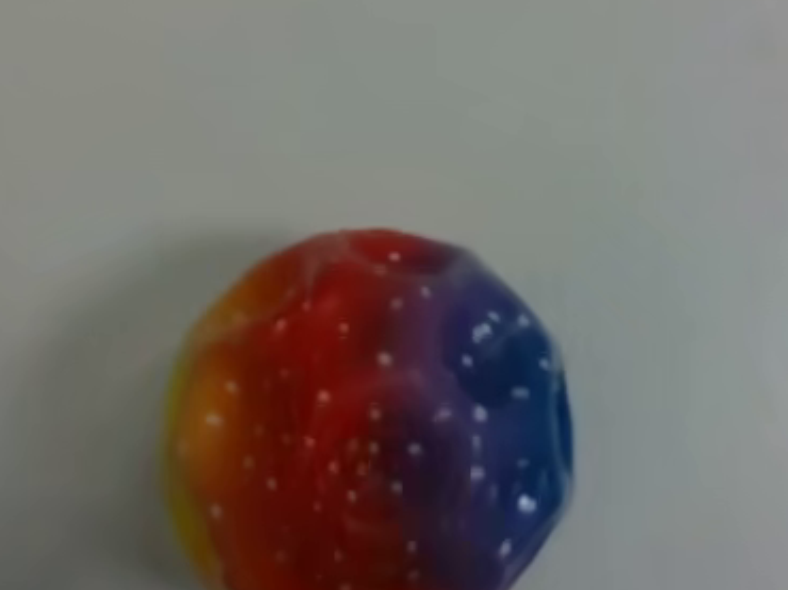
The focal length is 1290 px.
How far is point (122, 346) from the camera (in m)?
0.23
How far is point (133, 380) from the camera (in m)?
0.23
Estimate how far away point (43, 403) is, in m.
0.23
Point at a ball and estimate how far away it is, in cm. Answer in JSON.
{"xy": [369, 439], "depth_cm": 16.2}
